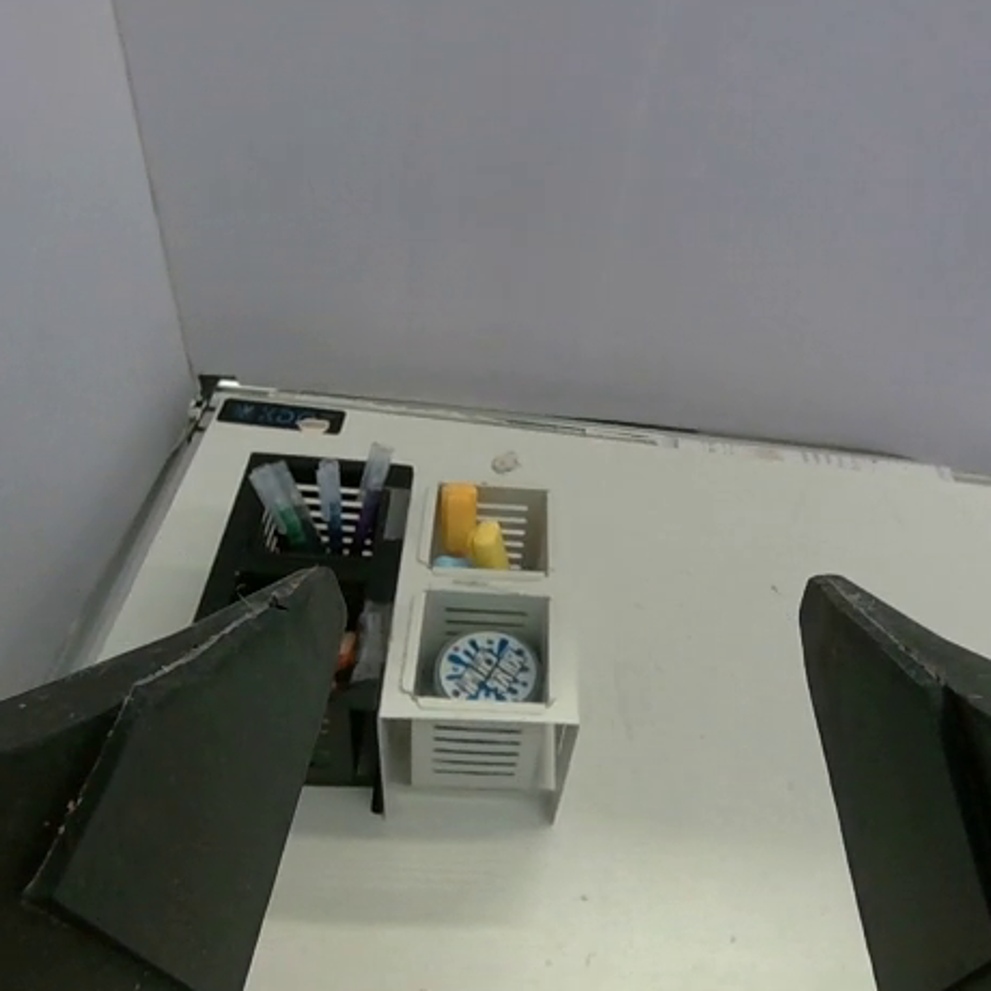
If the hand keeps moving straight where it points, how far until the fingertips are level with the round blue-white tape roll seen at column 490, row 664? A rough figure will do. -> roughly 7 in
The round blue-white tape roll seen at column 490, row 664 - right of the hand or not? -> no
